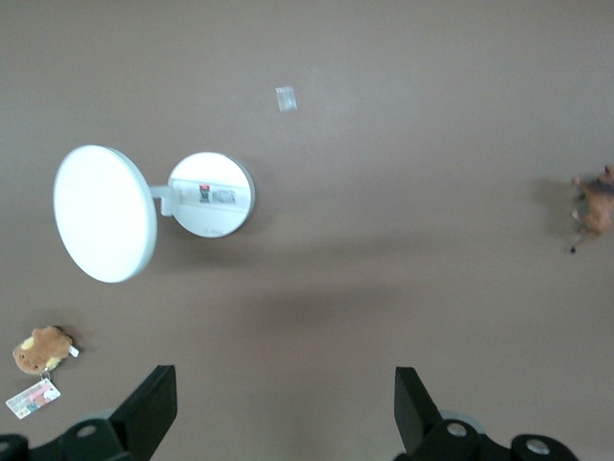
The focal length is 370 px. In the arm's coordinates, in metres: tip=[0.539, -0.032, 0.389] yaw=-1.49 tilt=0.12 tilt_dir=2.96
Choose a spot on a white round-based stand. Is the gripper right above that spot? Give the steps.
White round-based stand: at (103, 197)
Going straight down, the gripper lands at: (311, 222)
Error right in the image ≈ -0.166 m
Error up in the image ≈ 0.066 m
Image right, in the arm's axes = (cos(yaw), sin(yaw)) = (cos(-1.49), sin(-1.49)) = (0.081, -0.997)
Image up, in the arm's axes = (-sin(yaw), cos(yaw)) = (0.997, 0.081)
Move = error right × image right + error up × image up = -0.166 × (0.081, -0.997) + 0.066 × (0.997, 0.081) = (0.052, 0.171) m
Target = tip + move = (0.539, -0.032) + (0.052, 0.171) = (0.591, 0.139) m
Length of the move = √(0.052² + 0.171²) = 0.179 m
Lined up (within 0.02 m)? 0.179 ≥ 0.02, so no
